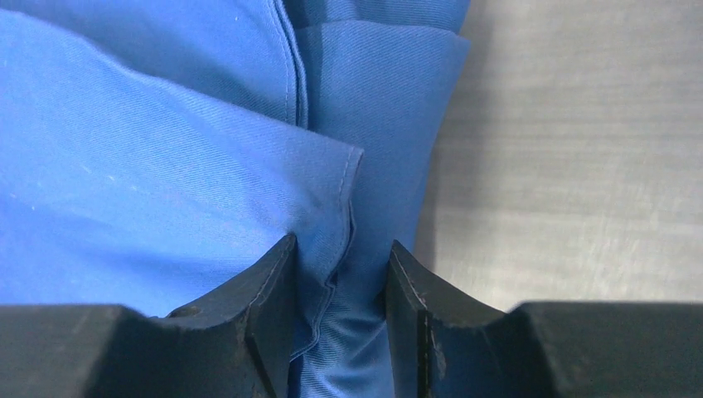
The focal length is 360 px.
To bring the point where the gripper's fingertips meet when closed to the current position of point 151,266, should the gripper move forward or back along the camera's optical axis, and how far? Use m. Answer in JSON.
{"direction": "forward", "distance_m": 0.043}

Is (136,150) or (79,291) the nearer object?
(136,150)

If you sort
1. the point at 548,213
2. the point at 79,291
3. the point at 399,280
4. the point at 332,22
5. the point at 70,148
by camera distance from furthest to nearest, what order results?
the point at 79,291
the point at 70,148
the point at 548,213
the point at 332,22
the point at 399,280

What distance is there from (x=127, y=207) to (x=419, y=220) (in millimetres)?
151

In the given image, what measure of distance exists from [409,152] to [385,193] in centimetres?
1.9

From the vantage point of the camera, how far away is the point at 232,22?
149 mm

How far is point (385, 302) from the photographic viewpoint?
12.8 centimetres

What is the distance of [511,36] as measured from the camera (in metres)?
0.149

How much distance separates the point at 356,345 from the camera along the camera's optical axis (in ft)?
0.443

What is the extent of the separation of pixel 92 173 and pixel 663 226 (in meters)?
0.262

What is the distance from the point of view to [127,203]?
0.182 metres

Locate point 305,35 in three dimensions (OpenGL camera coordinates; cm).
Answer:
(-1.6, 6.5, -13.7)

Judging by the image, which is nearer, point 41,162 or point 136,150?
point 136,150

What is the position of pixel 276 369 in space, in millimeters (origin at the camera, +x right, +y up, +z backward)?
(-19, -44, -95)

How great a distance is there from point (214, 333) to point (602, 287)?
0.167 metres

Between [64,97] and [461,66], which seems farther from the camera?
[64,97]

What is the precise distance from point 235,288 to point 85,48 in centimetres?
14.3

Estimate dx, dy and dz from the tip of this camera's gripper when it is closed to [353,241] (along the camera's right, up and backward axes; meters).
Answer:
(0.005, 0.004, 0.019)

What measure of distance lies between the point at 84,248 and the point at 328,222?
0.560 feet

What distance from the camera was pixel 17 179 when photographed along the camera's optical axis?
20.7 cm

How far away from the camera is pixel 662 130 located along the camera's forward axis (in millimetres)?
134

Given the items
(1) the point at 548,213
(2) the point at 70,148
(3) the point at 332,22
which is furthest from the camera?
(2) the point at 70,148

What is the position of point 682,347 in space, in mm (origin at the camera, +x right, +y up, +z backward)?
(30, -13, -32)

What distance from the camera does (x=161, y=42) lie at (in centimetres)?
16.2

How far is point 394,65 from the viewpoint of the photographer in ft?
0.434

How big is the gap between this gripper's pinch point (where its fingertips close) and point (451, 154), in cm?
6.9

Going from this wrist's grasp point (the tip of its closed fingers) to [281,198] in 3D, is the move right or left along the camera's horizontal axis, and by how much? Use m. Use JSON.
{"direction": "left", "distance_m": 0.022}
